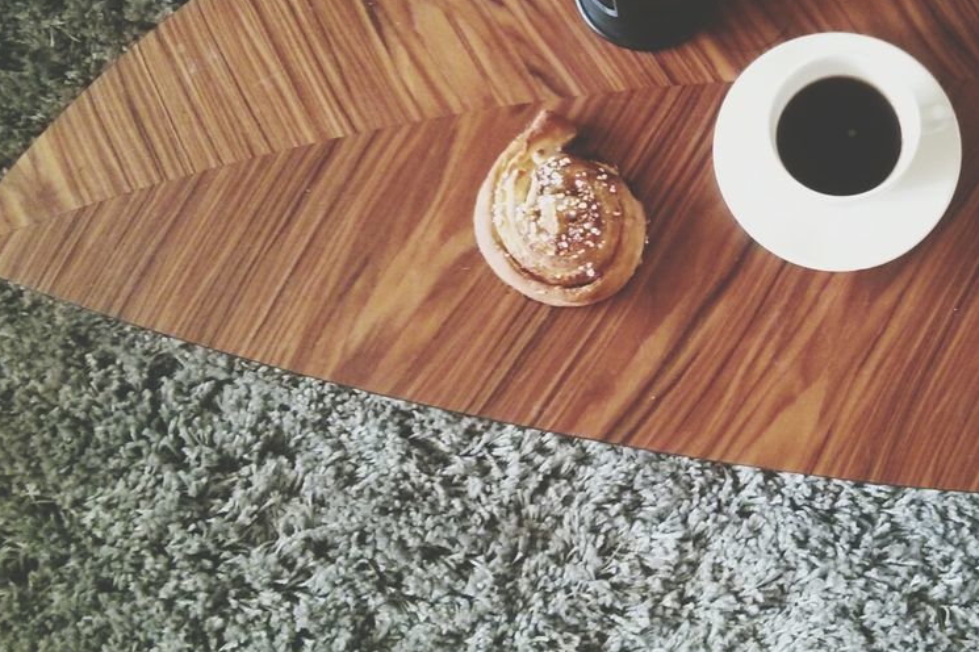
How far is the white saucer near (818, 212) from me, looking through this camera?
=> ~35.2 inches
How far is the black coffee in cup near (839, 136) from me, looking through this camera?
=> ~35.6 inches
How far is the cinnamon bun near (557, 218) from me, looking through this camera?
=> ~36.1 inches
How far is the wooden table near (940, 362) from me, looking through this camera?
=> ~38.0 inches
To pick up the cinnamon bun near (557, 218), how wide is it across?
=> ~4.0 inches
